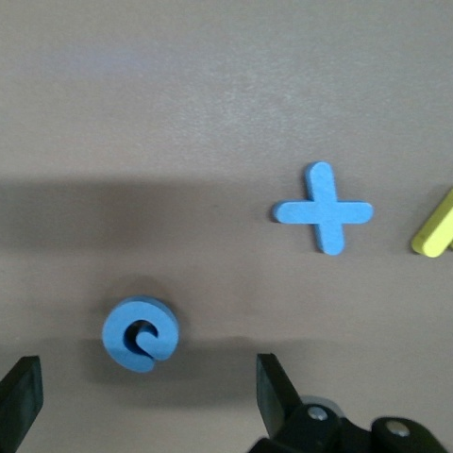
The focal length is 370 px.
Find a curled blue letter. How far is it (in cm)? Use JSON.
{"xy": [141, 334], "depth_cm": 14.9}
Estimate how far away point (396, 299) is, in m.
0.157
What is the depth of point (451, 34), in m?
0.136
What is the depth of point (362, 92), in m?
0.141
